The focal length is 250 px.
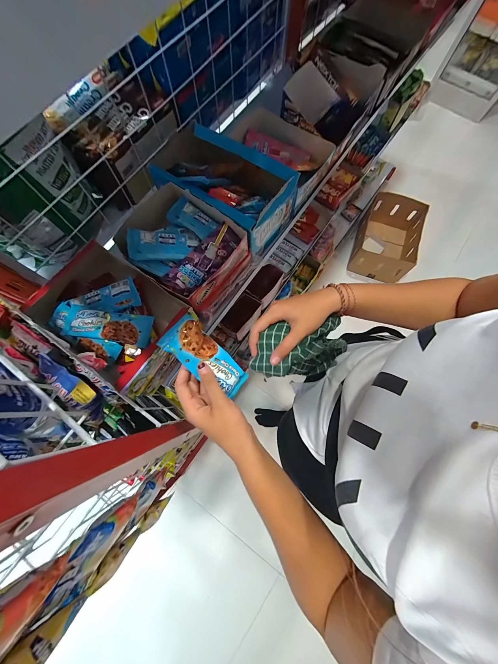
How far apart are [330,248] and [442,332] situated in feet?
3.77

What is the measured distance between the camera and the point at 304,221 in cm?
95.8

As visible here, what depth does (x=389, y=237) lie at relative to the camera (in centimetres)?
156.1

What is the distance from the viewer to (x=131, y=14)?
431mm

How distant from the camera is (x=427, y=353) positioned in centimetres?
22.8

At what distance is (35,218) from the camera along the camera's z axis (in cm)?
39.3

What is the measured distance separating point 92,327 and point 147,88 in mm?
519

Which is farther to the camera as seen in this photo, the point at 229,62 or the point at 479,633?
the point at 229,62

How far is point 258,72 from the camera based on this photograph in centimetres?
63.0

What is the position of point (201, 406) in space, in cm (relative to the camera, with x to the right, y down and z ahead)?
(-5.9, 9.1, 30.6)

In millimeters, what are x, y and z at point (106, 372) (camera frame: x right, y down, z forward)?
(-226, 64, 398)

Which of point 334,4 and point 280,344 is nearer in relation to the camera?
point 280,344

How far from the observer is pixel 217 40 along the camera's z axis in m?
0.48

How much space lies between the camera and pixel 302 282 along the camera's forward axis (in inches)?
50.62

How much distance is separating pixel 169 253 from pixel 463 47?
2.28m

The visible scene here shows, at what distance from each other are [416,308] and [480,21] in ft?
7.05

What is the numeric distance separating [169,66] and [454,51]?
6.635 feet

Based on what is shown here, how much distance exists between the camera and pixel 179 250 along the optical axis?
410 millimetres

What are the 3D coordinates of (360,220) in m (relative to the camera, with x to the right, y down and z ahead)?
(0.628, -0.626, 1.403)

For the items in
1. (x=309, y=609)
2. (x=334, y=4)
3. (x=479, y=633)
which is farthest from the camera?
(x=334, y=4)

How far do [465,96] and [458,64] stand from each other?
18.0 centimetres

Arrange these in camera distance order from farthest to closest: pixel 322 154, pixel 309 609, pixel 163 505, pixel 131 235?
1. pixel 322 154
2. pixel 163 505
3. pixel 131 235
4. pixel 309 609
